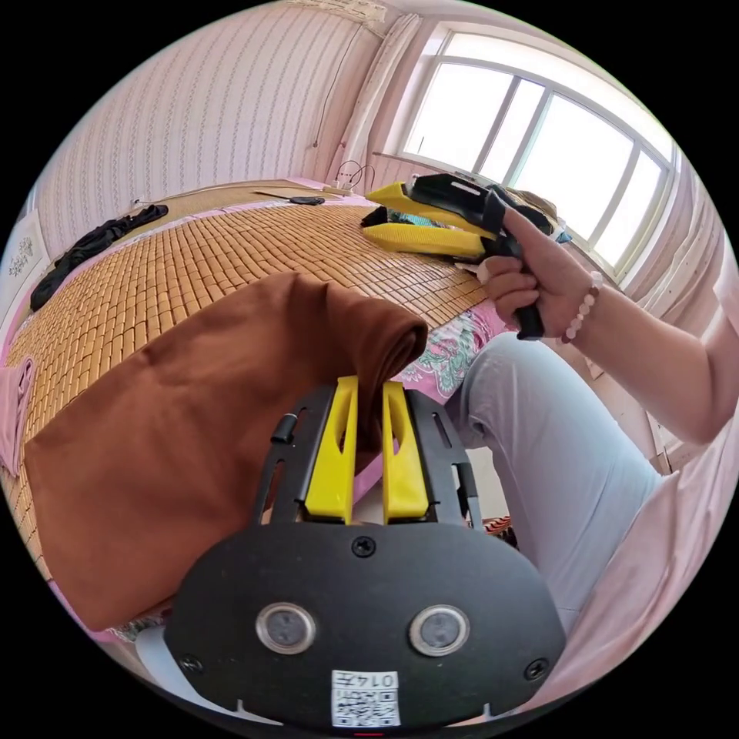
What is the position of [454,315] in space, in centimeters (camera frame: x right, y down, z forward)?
(19.0, -14.3, 46.9)

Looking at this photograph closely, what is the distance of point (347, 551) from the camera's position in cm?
4.4

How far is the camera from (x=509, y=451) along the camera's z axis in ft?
0.86

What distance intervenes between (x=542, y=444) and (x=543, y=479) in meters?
0.04

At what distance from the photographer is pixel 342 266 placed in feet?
1.55

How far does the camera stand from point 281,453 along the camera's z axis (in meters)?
0.08

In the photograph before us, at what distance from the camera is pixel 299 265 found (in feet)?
1.43

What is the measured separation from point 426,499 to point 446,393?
31.7cm

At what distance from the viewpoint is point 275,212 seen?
66.4cm

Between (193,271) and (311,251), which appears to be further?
(311,251)

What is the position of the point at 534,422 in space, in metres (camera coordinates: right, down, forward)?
(0.219, 0.061, 0.241)

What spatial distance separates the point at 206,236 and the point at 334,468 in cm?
76.2

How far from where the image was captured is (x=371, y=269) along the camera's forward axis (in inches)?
19.46

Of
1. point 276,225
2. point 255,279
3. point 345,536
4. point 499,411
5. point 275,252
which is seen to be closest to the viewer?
point 345,536

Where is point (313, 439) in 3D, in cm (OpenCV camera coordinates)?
(-2.3, 2.5, 8.2)

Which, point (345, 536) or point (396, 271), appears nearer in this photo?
point (345, 536)

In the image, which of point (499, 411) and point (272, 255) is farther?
point (272, 255)

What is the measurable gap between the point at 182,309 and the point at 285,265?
9.61 inches

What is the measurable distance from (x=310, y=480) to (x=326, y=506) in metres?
0.01

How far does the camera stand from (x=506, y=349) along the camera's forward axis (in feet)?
1.10

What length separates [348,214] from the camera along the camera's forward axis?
80.9 cm

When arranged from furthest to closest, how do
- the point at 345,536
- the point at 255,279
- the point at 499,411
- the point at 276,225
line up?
the point at 276,225 > the point at 255,279 > the point at 499,411 > the point at 345,536

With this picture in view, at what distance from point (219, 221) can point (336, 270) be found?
57.3cm
